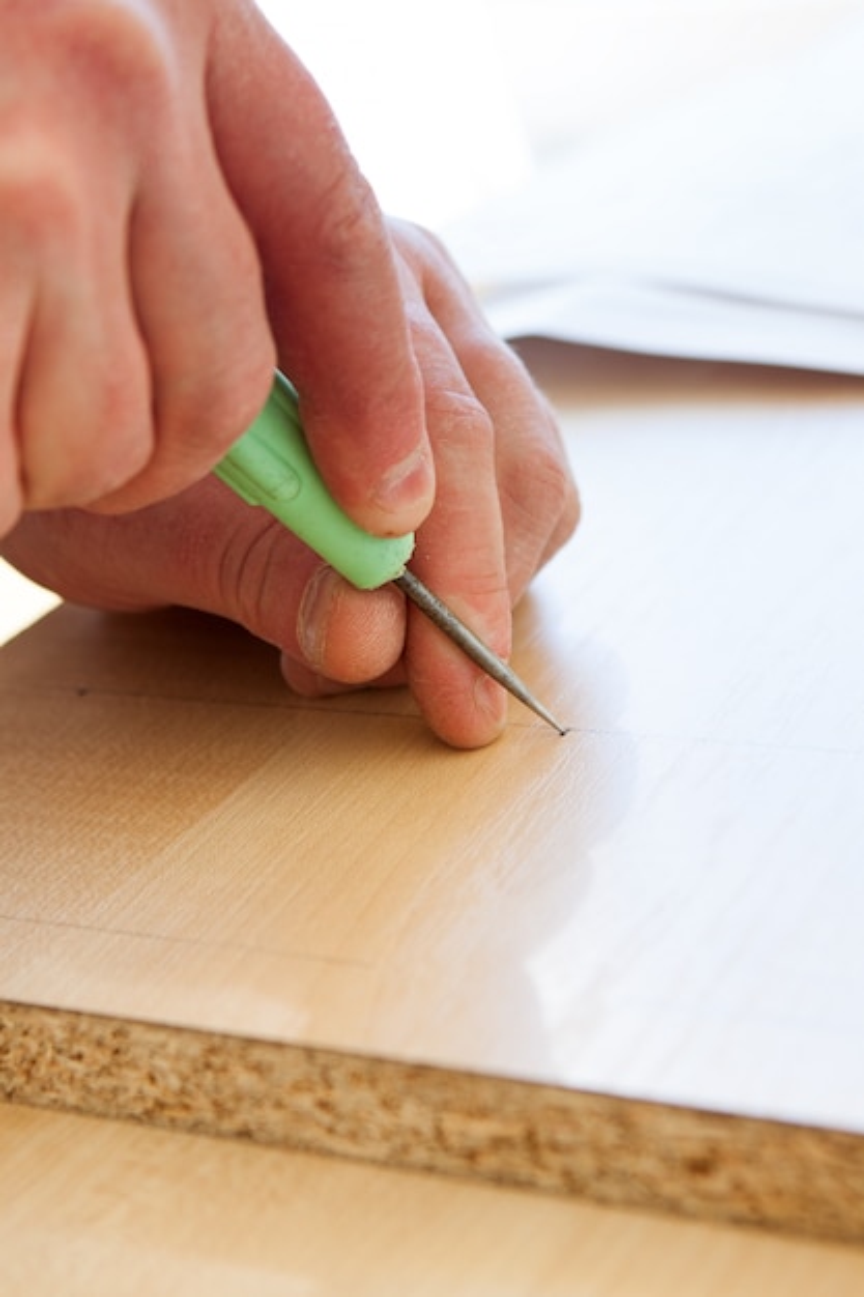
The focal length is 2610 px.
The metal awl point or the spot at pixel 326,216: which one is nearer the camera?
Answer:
spot at pixel 326,216
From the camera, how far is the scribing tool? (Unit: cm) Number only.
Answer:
42.4
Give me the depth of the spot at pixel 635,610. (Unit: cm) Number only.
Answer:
50.2
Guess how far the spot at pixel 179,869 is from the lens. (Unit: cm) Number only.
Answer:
43.0
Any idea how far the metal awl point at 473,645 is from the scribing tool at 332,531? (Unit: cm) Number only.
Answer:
4.1
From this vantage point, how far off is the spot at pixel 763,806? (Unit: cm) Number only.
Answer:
41.9
